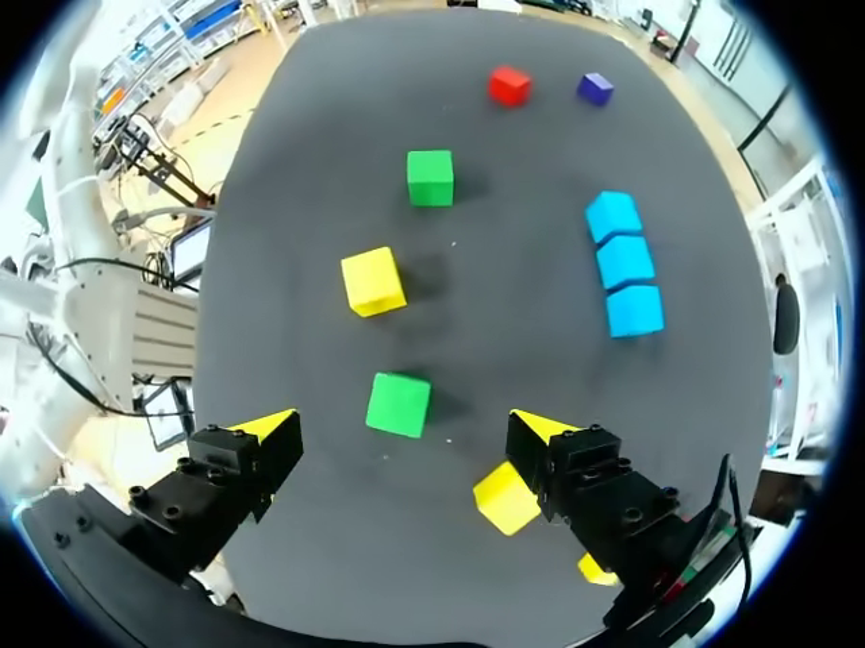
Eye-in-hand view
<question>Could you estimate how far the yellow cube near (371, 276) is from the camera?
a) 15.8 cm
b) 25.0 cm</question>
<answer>a</answer>
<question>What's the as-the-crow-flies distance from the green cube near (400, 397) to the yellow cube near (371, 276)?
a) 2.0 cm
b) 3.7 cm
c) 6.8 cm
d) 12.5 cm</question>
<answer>c</answer>
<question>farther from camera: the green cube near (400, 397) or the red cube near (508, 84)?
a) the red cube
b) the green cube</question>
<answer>a</answer>
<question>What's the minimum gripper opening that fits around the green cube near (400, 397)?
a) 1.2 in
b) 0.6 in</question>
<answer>a</answer>
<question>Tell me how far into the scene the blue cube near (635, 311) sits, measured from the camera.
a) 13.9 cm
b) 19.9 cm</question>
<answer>a</answer>
